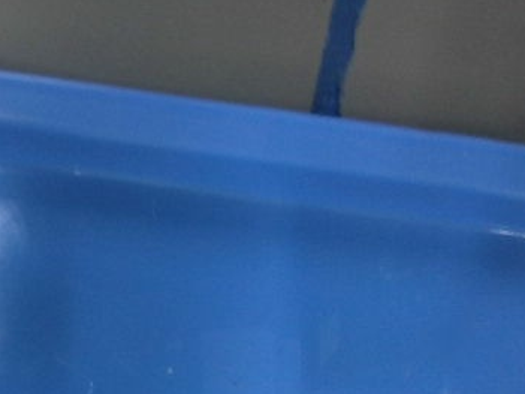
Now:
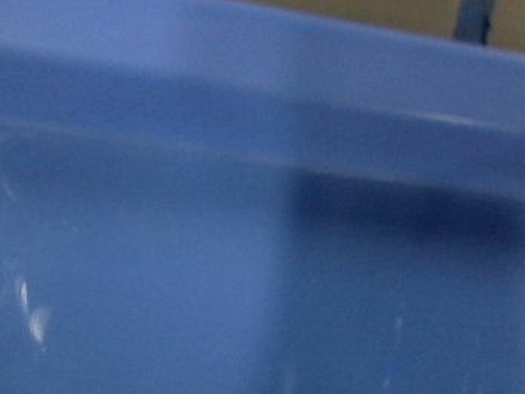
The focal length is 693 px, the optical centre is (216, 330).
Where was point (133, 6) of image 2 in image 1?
[52, 89]
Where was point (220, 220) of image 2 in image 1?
[140, 226]
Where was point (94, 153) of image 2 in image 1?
[53, 179]
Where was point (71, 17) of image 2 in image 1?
[14, 97]
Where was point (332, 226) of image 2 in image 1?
[222, 232]
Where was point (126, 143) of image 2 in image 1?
[73, 172]
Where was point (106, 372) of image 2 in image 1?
[61, 329]
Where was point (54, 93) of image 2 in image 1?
[16, 141]
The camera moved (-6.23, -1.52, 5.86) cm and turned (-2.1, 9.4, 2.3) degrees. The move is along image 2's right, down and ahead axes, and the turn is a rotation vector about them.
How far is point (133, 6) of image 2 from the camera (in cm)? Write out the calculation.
Match in image 1: (52, 89)
Lens distortion: small
With the camera's turn undone = (52, 89) rotated by (2.1, -9.4, -2.3) degrees = (-88, 55)
Parallax in x = -88 - 133 = -221 px
Pixels from centre = -88 - 216 = -304 px
Depth = (focal length × move right - pixels from centre × move ahead) / parallax = (693 × (-6.23) - (-304) × 5.86) / (-221) = (-4317.39 - (-1781.44)) / (-221) = -2535.95 / (-221) = 11.5 cm
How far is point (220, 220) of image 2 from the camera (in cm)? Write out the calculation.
Match in image 1: (140, 226)
Lens distortion: small
With the camera's turn undone = (140, 226) rotated by (2.1, -9.4, -2.3) degrees = (16, 202)
Parallax in x = 16 - 220 = -204 px
Pixels from centre = 16 - 216 = -200 px
Depth = (focal length × move right - pixels from centre × move ahead) / parallax = (693 × (-6.23) - (-200) × 5.86) / (-204) = (-4317.39 - (-1172)) / (-204) = -3145.39 / (-204) = 15.4 cm
